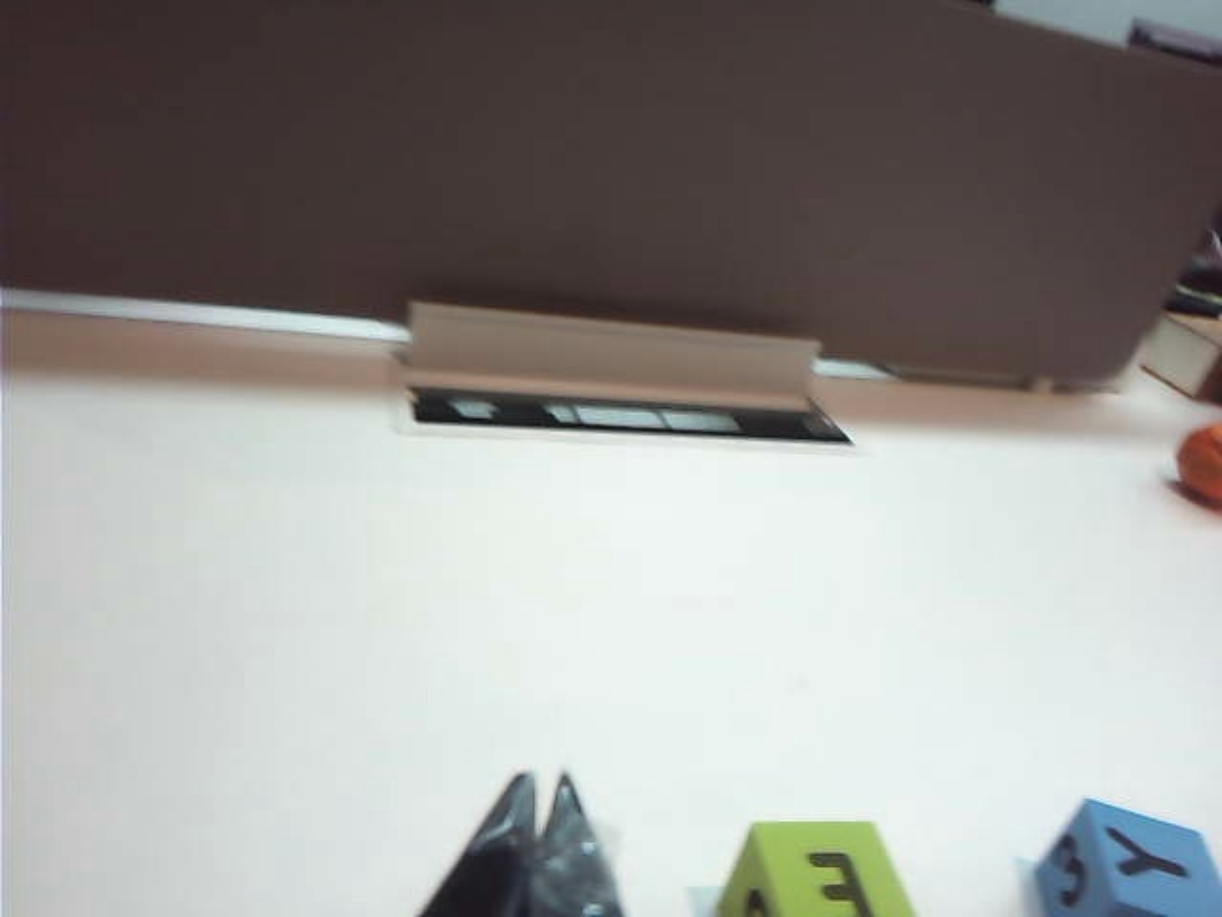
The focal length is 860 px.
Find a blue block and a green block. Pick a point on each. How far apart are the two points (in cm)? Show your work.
Blue block: at (1117, 864), depth ≈ 34.6 cm
Green block: at (799, 868), depth ≈ 31.4 cm
Offset across the image ≈ 13.4 cm
Depth offset = 34.6 - 31.4 = 3.2 cm
Distance = √(offset across the image² + depth offset²) = √(13.4² + 3.2²) = 13.8 cm
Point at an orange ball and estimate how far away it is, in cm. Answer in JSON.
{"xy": [1194, 449], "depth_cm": 80.1}
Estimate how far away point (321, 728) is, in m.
0.385
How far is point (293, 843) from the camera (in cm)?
33.6
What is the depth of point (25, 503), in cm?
47.2
